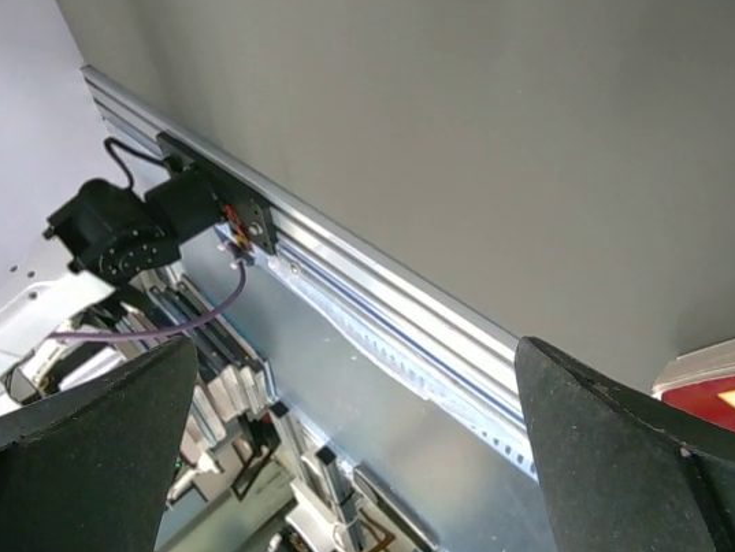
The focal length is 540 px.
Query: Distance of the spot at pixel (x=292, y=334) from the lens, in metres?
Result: around 0.659 metres
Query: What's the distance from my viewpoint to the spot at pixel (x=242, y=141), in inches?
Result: around 18.1 inches
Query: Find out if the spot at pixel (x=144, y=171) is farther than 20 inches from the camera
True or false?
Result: true
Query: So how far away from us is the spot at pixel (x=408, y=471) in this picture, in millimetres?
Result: around 633 millimetres
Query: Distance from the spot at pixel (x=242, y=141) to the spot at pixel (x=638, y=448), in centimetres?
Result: around 42.7 centimetres
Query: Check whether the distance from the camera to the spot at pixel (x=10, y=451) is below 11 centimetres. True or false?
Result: true
